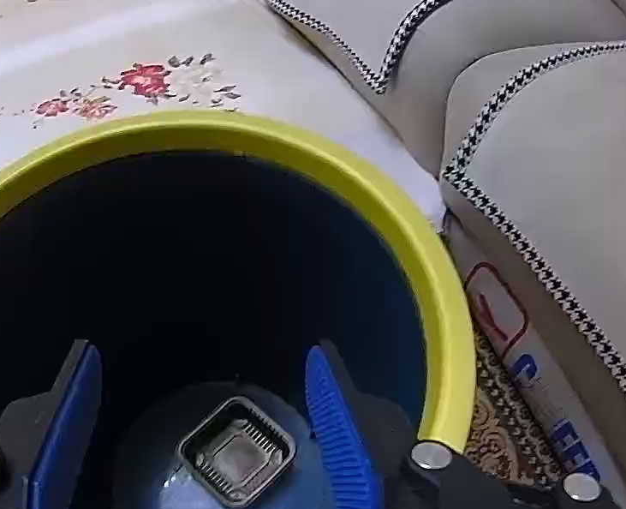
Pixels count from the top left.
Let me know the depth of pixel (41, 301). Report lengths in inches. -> Looks like 9.7 inches.
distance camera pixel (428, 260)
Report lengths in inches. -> Approximately 7.6 inches.
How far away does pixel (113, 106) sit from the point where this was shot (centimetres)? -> That's 99.5 centimetres.
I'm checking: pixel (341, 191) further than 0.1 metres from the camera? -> Yep
